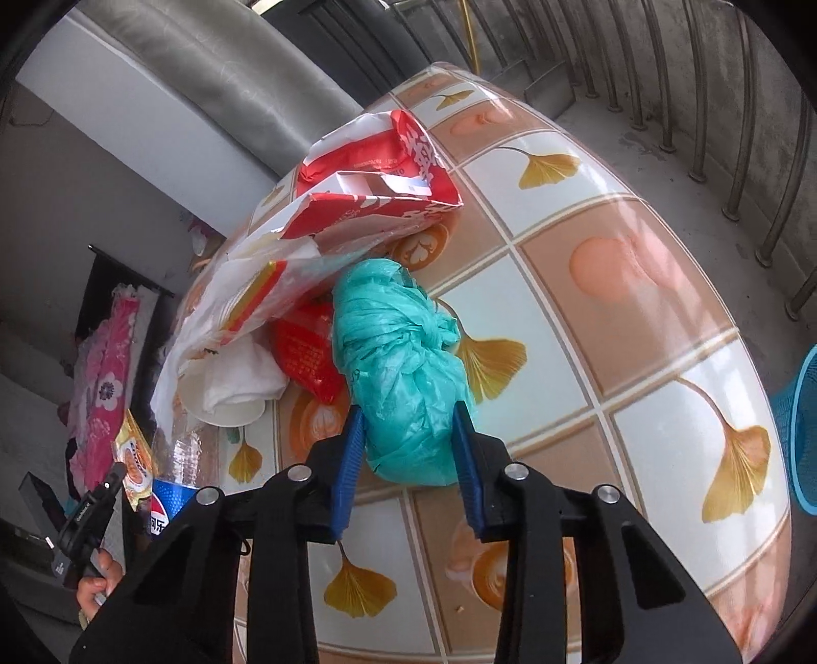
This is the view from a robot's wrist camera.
relative to the camera, is the green bag at (404, 368) farther or closer than the red foil packet at (302, 352)?
=> closer
Is the green bag at (404, 368) broader than 0.11 m? Return a boolean.
=> false
